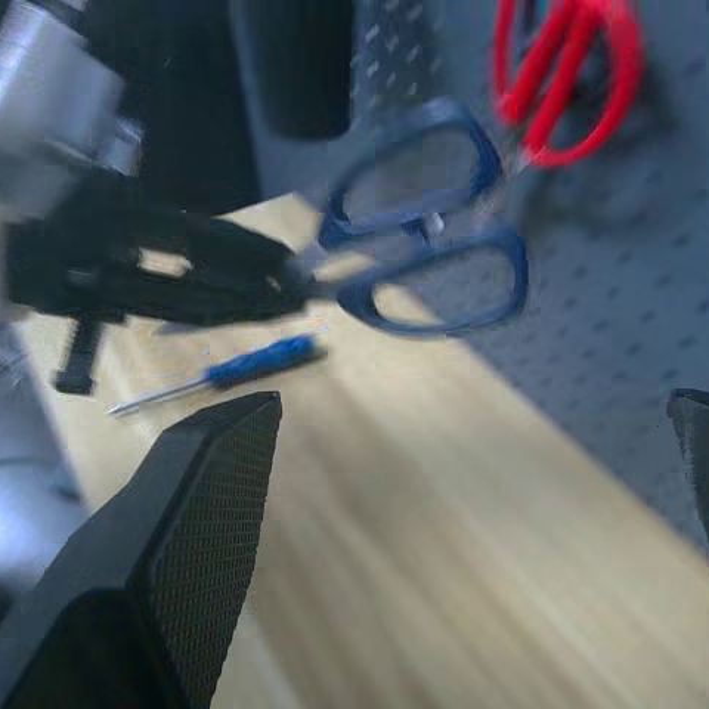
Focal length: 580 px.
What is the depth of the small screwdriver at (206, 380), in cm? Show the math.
Real size ≈ 15.8 cm
Edge pixels: (108, 413), (317, 343)
Size in the image = √((317 − 108)² + (413 − 343)²) = 220 px
Distance = focal length × real size / size in the image = 580 × 15.8 / 220 = 41.7 cm
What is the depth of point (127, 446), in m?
0.39
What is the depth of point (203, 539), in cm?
7.1
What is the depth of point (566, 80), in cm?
25.2
